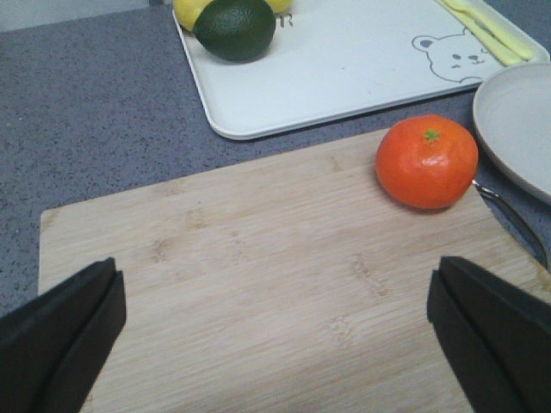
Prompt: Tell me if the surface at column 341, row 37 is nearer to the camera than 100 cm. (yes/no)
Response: Yes

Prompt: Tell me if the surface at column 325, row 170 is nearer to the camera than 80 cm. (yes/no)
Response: Yes

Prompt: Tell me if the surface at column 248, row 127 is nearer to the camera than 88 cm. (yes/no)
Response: Yes

